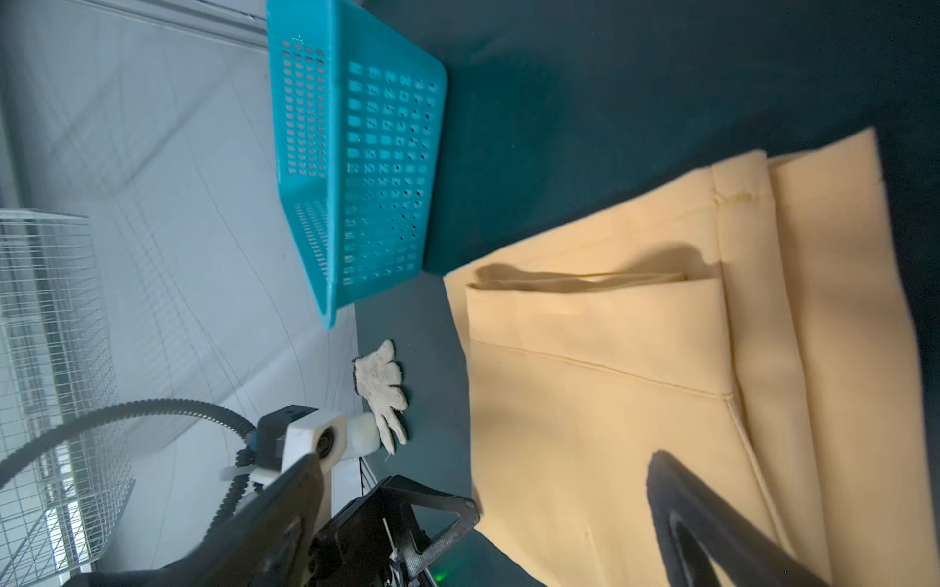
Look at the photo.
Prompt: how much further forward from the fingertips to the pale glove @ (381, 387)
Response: The pale glove @ (381, 387) is 13 inches ahead.

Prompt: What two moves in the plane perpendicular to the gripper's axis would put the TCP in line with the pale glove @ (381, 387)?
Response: It's 6 inches to the left and 11 inches down.

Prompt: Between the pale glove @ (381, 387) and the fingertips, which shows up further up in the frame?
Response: In the frame, the pale glove @ (381, 387) appears further up.

